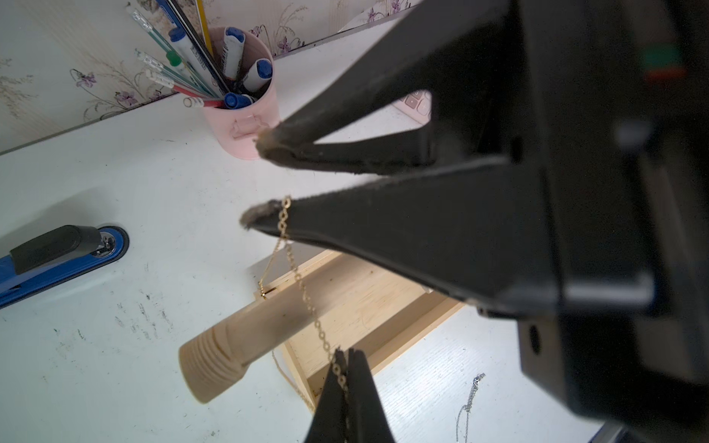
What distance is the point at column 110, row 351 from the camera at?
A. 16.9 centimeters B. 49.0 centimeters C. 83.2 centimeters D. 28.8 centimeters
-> D
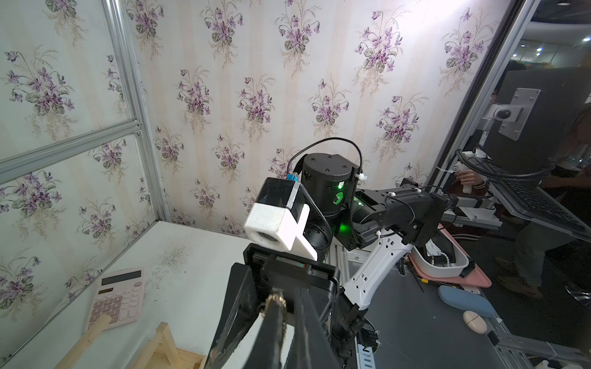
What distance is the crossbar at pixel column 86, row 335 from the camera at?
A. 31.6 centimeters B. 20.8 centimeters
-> A
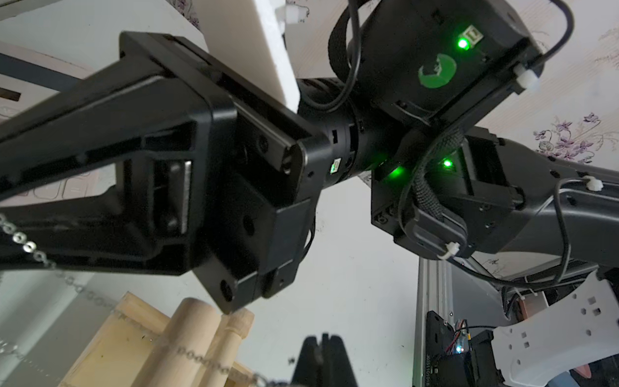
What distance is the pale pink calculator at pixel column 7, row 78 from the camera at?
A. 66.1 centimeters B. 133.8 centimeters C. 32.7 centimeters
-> C
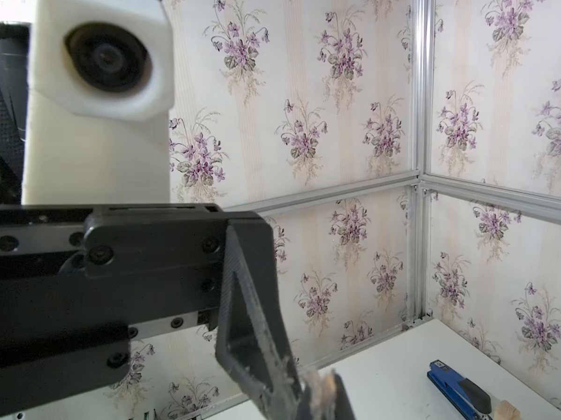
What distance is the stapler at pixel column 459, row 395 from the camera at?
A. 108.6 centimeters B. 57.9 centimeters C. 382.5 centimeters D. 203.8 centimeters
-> B
